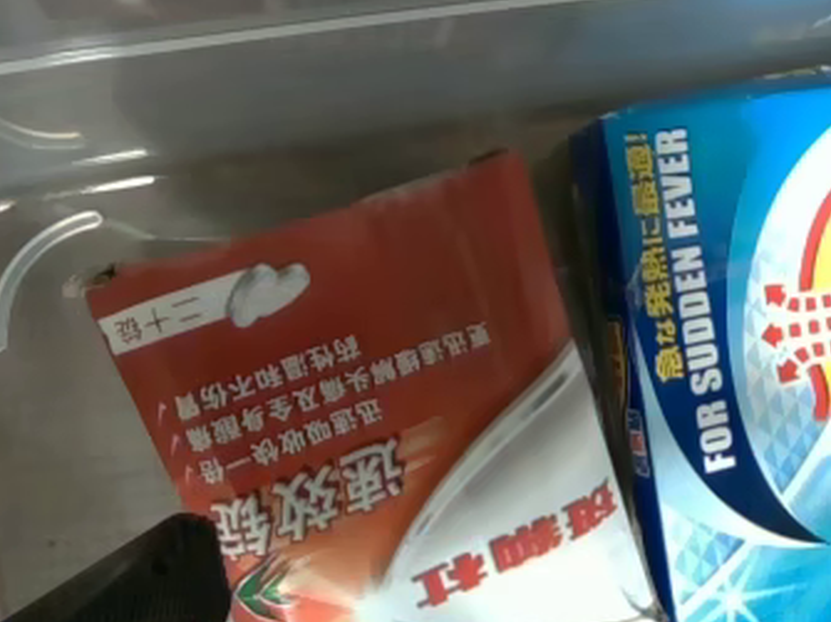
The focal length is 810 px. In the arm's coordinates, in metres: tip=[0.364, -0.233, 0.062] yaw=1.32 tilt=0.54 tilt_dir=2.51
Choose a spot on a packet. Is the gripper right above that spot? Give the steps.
Packet: pixel (346, 355)
Where the gripper would land: (471, 498)
Error right in the picture ≈ -0.019 m
Error up in the picture ≈ 0.022 m
Picture right, in the arm's axes = (cos(yaw), sin(yaw)) = (cos(1.32), sin(1.32)) = (0.248, 0.969)
Picture up, in the arm's axes = (-sin(yaw), cos(yaw)) = (-0.969, 0.248)
Move = error right × picture right + error up × picture up = -0.019 × (0.248, 0.969) + 0.022 × (-0.969, 0.248) = (-0.026, -0.013) m
Goal = tip + move = (0.364, -0.233) + (-0.026, -0.013) = (0.338, -0.246) m
Length of the move = √((-0.026)² + (-0.013)²) = 0.029 m
Lined up (within 0.02 m)? 0.029 ≥ 0.02, so no
